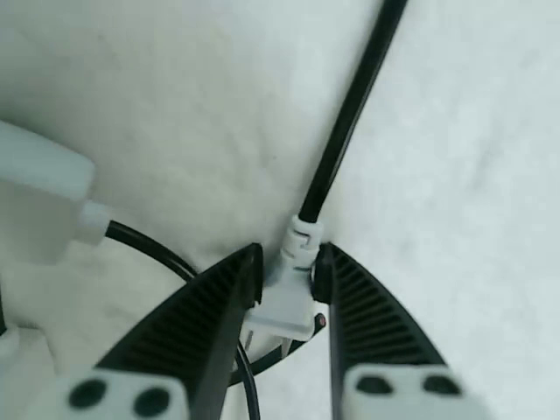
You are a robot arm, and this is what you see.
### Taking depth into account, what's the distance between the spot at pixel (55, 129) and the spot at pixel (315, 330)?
Close to 10.3 centimetres.

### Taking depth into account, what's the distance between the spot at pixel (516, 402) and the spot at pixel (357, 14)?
Close to 16.0 centimetres.

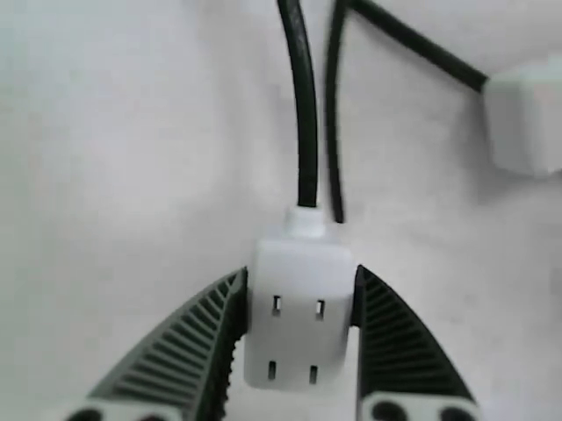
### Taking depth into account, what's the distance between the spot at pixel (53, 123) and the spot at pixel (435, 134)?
Close to 14.2 centimetres.

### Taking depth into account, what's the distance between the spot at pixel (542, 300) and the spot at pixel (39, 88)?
Close to 21.4 centimetres.

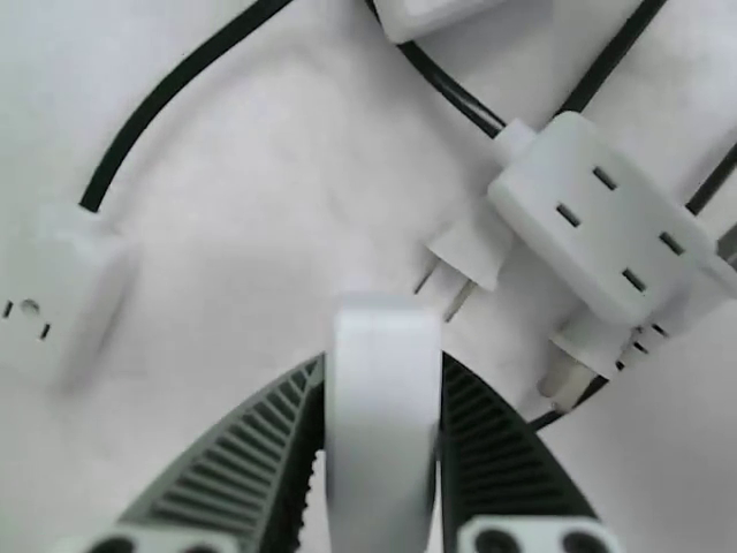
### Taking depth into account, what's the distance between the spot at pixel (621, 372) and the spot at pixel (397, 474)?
Close to 10.7 centimetres.

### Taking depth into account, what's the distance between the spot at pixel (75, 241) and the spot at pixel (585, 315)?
Close to 16.3 centimetres.

